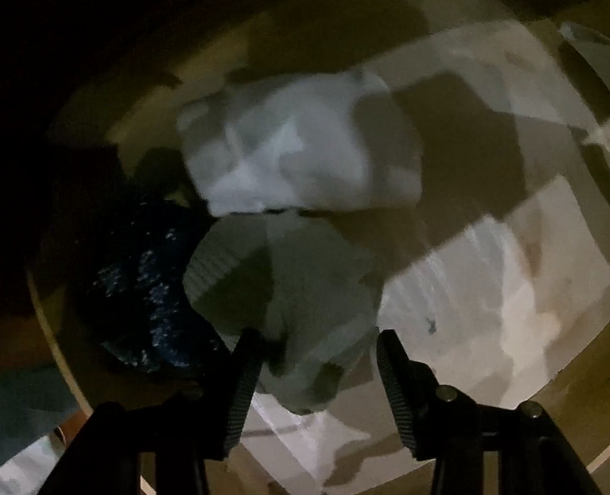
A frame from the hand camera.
Q: What's the as-the-crow-flies distance from pixel (230, 196) to the dark blue speckled cloth @ (149, 290)?
A: Estimated: 5.1 centimetres.
Q: the depth at the folded white garment @ (304, 149)?
A: Depth: 10.0 centimetres.
Q: From where this photo was taken, how far away is the dark blue speckled cloth @ (149, 290)?
A: Its depth is about 11.0 centimetres.
Q: Is the gap between the camera and pixel (319, 428) smaller than 30 centimetres?
A: Yes.
Q: Can you measure pixel (261, 140) to pixel (319, 428)?
A: Around 13.8 centimetres, point to point.
Q: Which lies at a shorter distance from the camera: pixel (260, 443) or pixel (230, 196)?
A: The nearer one is pixel (230, 196).
